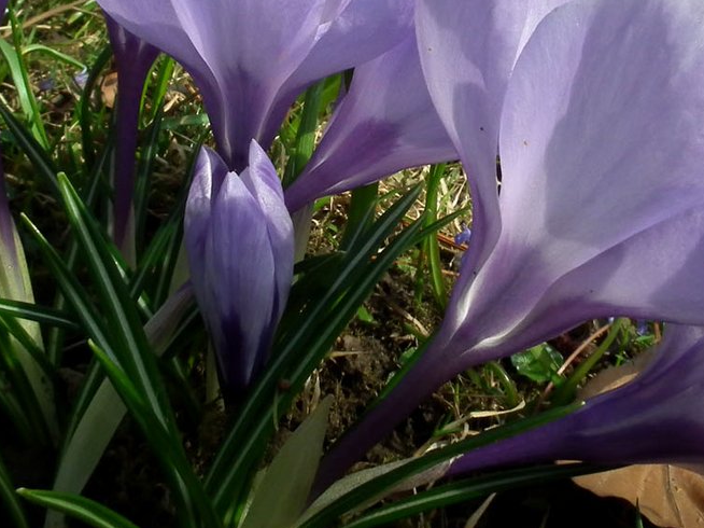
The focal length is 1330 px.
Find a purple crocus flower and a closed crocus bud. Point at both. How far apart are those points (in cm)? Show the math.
Purple crocus flower: at (645, 127), depth ~ 12.7 cm
Closed crocus bud: at (237, 260), depth ~ 15.0 cm
Gap in the image plane ~ 4.4 cm
Depth gap = 15.0 - 12.7 = 2.3 cm
Distance = sqrt(gap in the image plane**2 + depth gap**2) = sqrt(4.4**2 + 2.3**2) = 5.0 cm
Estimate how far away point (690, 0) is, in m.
0.122
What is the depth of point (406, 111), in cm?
16.3
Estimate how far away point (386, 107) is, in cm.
16.5
